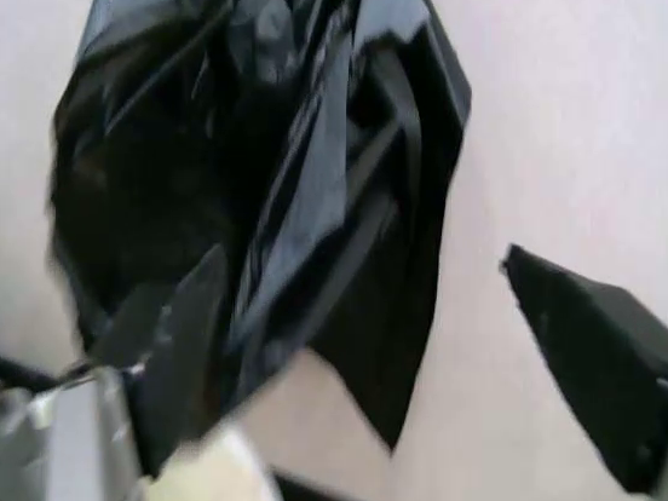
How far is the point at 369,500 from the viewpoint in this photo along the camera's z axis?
524 mm

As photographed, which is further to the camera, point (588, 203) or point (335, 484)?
point (335, 484)

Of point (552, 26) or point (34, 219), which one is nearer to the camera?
point (552, 26)

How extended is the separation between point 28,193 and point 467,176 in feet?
1.788

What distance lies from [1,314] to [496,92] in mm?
717

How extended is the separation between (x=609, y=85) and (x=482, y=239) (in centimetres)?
13.9

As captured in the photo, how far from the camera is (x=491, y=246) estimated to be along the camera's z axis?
391 mm

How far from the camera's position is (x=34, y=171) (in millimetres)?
491

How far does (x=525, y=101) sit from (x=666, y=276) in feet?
0.585

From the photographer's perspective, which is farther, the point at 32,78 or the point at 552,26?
the point at 32,78

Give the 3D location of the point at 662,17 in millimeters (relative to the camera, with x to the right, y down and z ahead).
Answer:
(254, -135, 312)

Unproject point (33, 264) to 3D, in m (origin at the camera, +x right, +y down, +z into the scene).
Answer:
(-0.426, 0.015, 0.539)

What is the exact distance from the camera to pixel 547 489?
1.493 ft

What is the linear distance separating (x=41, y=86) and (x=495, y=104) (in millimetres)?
501

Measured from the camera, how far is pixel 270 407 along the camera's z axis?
518 mm

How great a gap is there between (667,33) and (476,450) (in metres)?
0.349

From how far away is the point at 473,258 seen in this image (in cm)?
39.8

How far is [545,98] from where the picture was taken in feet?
1.131

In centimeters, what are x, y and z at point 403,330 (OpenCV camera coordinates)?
(6.1, 5.3, 34.9)

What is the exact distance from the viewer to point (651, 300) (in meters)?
0.372

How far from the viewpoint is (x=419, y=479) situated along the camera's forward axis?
0.493 metres
